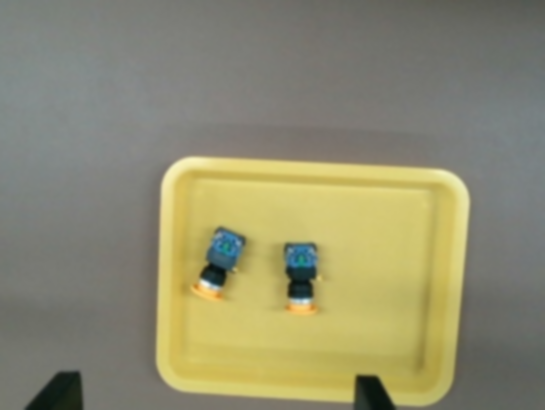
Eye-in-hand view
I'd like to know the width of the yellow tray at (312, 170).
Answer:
Approx. 33.3 centimeters.
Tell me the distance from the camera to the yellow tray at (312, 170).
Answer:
Approx. 50.1 centimeters.
